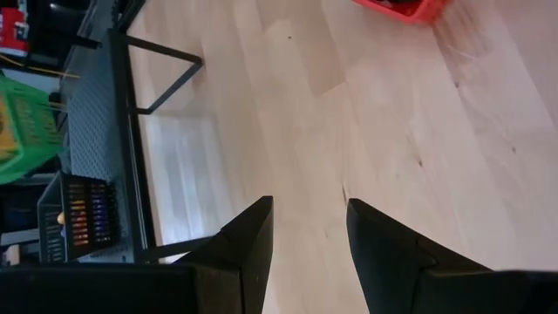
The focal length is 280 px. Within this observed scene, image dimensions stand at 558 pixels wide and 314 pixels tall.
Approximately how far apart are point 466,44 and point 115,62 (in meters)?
0.46

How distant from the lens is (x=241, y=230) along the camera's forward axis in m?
0.07

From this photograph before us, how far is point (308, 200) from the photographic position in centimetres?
35.9

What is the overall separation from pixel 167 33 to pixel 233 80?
0.851ft

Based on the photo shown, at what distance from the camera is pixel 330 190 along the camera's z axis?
339mm

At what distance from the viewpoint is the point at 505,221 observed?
233 mm

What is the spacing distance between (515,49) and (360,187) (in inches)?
7.15

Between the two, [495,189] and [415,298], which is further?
[495,189]

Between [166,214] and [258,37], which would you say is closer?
[258,37]

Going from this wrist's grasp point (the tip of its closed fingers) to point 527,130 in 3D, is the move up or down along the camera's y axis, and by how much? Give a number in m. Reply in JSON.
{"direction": "up", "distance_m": 0.044}

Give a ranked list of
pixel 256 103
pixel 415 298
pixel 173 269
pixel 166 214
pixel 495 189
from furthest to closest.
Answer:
1. pixel 166 214
2. pixel 256 103
3. pixel 495 189
4. pixel 415 298
5. pixel 173 269

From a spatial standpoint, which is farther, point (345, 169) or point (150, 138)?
point (150, 138)

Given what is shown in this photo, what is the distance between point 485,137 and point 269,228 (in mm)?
241

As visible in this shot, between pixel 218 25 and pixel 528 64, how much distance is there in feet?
1.42

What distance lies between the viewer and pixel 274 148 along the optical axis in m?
0.40

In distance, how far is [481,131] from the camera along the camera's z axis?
0.803 ft

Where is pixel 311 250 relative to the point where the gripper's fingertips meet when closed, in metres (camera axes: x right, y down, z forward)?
(0.028, 0.093, 0.246)

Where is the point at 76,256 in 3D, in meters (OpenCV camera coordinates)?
(-0.263, 0.122, 0.357)

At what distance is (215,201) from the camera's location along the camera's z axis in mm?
479

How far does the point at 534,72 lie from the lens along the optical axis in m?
0.22

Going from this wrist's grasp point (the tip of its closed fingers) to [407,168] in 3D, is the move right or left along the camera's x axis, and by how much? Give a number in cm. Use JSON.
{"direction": "right", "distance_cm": 11.7}

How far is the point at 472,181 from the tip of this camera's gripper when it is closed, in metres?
0.21

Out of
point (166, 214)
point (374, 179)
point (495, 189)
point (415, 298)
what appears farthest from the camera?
point (166, 214)

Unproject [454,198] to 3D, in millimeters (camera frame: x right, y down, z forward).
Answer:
(159, 34, 257)

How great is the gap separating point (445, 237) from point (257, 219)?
24.5 centimetres

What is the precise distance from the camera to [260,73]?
41.8 cm

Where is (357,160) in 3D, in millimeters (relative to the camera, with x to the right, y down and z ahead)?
(86, -1, 317)
